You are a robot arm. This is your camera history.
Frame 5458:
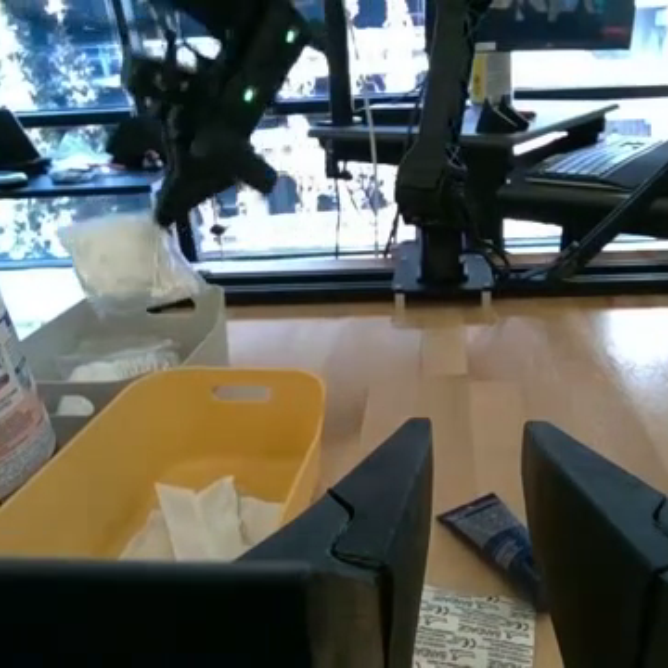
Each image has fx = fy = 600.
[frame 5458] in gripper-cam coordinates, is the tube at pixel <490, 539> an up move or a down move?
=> Down.
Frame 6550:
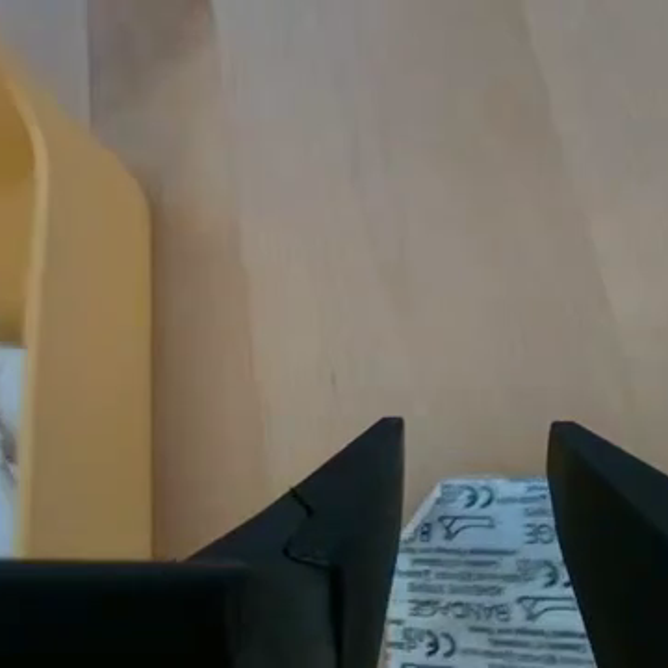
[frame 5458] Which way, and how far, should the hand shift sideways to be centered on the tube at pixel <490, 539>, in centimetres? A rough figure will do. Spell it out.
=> Three centimetres right.
